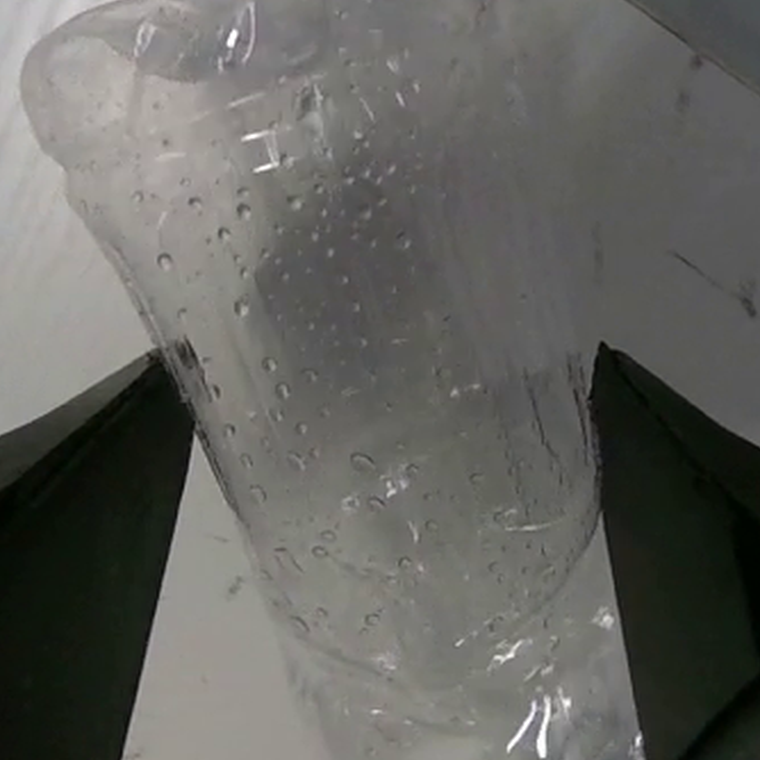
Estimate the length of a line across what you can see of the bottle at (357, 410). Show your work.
True span ~ 6.9 cm
Opposite edges: (214, 470), (569, 322)
Span in the image = sqrt((569 - 214)**2 + (470 - 322)**2) = 385 px
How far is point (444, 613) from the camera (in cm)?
16.6
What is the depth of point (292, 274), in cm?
14.1
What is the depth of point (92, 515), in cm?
10.2
